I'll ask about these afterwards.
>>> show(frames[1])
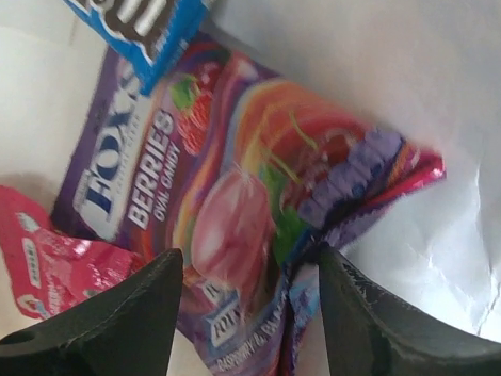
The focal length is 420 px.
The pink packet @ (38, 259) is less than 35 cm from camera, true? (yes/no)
Yes.
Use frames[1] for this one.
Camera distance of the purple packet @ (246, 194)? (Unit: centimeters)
Seen from the camera, the purple packet @ (246, 194) lies at a depth of 15.9 cm.
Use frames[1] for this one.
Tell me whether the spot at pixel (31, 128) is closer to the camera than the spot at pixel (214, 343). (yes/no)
No.
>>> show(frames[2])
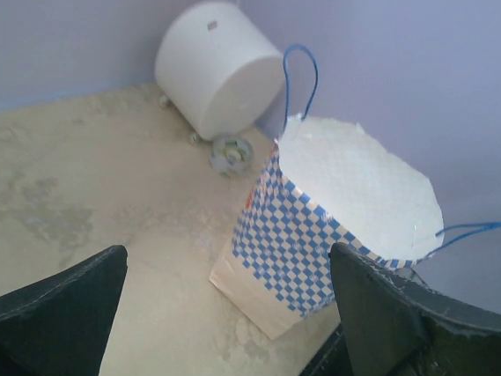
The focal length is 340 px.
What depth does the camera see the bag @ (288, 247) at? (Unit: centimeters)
Seen from the camera, the bag @ (288, 247) lies at a depth of 46.6 cm.
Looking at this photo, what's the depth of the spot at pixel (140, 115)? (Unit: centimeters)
Measured from the camera, the spot at pixel (140, 115) is 77.3 cm away.
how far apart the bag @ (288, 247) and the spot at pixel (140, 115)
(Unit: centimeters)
The bag @ (288, 247) and the spot at pixel (140, 115) are 49.5 cm apart.
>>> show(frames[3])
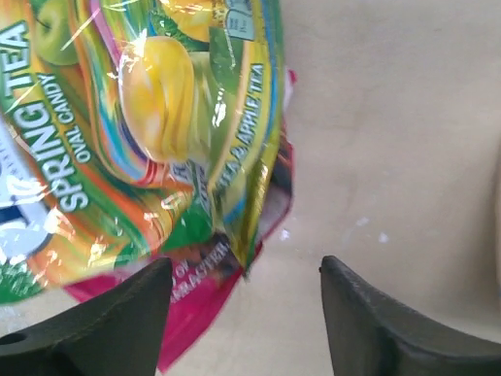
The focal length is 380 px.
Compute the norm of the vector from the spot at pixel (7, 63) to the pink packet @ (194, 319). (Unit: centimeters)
Straight-line distance, the spot at pixel (7, 63) to the pink packet @ (194, 319): 13.6 cm.
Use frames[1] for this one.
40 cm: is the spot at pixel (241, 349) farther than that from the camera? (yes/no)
No.
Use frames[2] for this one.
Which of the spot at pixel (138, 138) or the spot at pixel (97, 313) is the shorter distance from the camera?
Of the spot at pixel (138, 138) and the spot at pixel (97, 313), nearest the camera position is the spot at pixel (97, 313).
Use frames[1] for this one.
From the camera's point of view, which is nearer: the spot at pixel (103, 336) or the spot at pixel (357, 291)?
From the camera's viewpoint, the closer of the spot at pixel (103, 336) and the spot at pixel (357, 291) is the spot at pixel (103, 336).
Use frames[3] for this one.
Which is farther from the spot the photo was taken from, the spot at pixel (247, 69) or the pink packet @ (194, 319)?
When the spot at pixel (247, 69) and the pink packet @ (194, 319) are compared by camera distance, the farther is the pink packet @ (194, 319).
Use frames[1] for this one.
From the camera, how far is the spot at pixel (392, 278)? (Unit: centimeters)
The spot at pixel (392, 278) appears at a camera distance of 16.6 cm.
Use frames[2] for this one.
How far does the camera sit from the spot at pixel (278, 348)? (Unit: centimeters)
The spot at pixel (278, 348) appears at a camera distance of 58.2 cm.
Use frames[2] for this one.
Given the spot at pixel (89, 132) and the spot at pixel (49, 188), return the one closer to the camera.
Comparing the spot at pixel (89, 132) with the spot at pixel (49, 188), the nearer to the camera is the spot at pixel (49, 188).
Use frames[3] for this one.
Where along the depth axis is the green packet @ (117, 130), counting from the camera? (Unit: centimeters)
The green packet @ (117, 130) lies at roughly 14.8 cm from the camera.
